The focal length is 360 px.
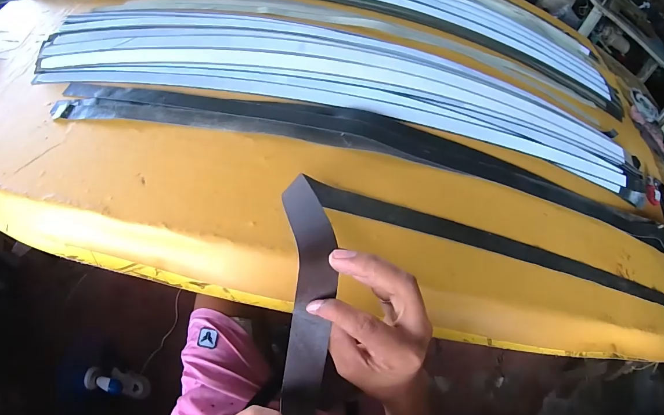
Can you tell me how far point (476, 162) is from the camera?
20.45 inches

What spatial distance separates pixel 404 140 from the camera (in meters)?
0.509

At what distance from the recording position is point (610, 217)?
1.804 feet

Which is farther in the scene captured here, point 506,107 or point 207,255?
point 506,107

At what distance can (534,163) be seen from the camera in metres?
0.549

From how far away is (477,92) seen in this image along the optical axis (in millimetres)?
554

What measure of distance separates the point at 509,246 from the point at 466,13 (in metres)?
0.533

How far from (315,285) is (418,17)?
2.228ft

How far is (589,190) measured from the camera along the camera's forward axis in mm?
560

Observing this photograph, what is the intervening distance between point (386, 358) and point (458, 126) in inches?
16.41

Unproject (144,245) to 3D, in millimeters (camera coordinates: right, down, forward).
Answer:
(-228, 43, 391)

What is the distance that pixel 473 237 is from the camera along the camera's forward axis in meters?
0.461

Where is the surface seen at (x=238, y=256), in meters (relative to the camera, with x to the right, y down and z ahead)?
(-0.108, 0.056, 0.402)

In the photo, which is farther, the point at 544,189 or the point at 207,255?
the point at 544,189

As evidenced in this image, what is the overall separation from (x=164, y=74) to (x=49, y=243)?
12.13 inches

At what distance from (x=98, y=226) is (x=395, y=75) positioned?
0.484m

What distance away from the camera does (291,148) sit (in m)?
0.470

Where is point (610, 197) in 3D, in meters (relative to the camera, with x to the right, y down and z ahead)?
(0.577, -0.043, 0.569)

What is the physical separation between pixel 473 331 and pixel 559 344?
168 mm

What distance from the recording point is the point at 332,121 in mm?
502

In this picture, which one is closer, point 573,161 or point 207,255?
point 207,255
